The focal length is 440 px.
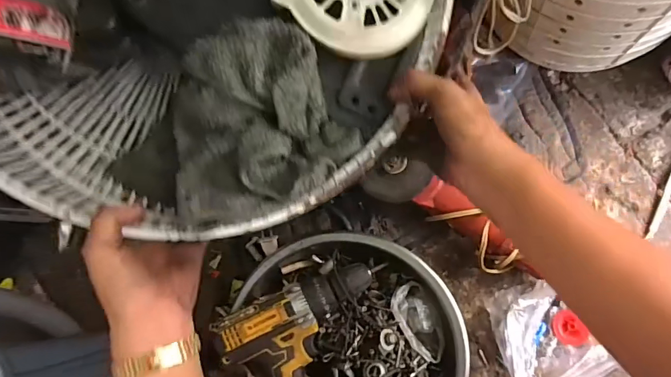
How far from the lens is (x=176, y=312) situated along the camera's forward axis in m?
0.348

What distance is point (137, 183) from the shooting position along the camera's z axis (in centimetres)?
38.6

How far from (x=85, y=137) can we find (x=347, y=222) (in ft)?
1.074

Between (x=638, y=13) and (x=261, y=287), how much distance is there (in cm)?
51.7

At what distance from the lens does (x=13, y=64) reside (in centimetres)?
38.0

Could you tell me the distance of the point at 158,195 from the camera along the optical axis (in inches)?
15.24

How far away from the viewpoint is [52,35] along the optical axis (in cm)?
38.6

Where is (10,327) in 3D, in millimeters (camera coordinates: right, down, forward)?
(-571, 254, 848)

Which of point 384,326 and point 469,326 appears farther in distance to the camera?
point 469,326

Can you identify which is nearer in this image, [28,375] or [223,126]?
[223,126]

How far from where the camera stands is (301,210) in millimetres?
346

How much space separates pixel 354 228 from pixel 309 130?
0.906 feet

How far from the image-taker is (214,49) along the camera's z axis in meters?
0.328

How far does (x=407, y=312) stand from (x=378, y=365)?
75 millimetres

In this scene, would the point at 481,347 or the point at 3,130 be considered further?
the point at 481,347

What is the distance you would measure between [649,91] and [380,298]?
1.458 feet

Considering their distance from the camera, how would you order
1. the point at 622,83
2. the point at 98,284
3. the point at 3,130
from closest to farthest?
1. the point at 98,284
2. the point at 3,130
3. the point at 622,83

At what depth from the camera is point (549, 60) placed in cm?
51.6

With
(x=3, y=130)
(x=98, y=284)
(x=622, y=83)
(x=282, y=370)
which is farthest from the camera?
(x=622, y=83)

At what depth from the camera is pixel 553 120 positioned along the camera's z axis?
1.832ft

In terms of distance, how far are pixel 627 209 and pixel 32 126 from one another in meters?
0.663

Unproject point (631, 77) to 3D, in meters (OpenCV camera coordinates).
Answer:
(0.393, -0.147, 0.541)

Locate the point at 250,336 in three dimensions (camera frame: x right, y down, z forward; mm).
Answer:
(-94, 170, 498)
